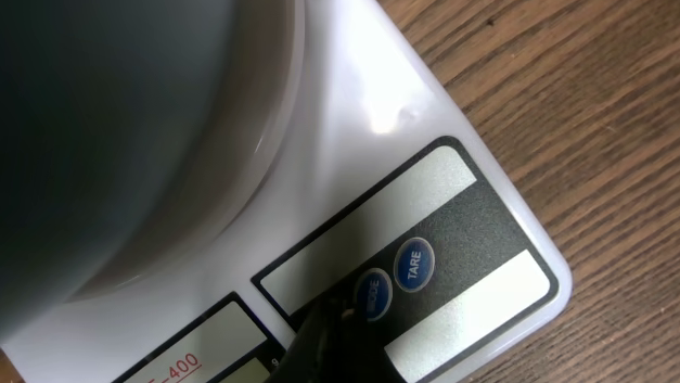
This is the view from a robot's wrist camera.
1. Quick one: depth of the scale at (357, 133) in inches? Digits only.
3.7
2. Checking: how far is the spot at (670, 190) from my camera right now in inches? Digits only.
4.2
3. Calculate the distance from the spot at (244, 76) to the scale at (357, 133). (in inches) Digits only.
1.3
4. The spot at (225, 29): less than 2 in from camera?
No
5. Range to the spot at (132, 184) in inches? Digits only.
3.8
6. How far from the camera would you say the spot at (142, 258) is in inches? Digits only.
4.0
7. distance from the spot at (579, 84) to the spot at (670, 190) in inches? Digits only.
1.7
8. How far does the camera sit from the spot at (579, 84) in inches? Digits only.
4.2
